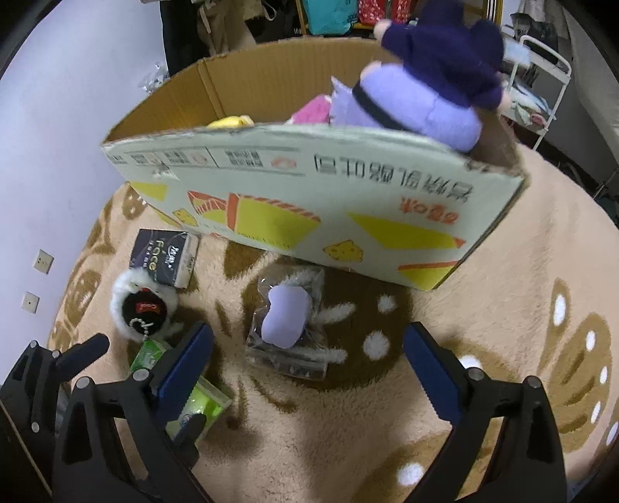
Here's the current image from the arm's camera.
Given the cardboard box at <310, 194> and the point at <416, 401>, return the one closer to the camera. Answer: cardboard box at <310, 194>
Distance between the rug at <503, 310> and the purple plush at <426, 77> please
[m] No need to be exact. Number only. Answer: 0.17
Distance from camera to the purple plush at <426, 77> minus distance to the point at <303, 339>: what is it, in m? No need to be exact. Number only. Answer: -0.09
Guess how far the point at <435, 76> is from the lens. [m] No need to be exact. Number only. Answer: 0.06
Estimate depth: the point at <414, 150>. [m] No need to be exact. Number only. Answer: 0.06
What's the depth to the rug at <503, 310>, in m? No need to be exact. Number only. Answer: 0.14
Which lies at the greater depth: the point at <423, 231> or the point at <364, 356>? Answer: point at <364, 356>
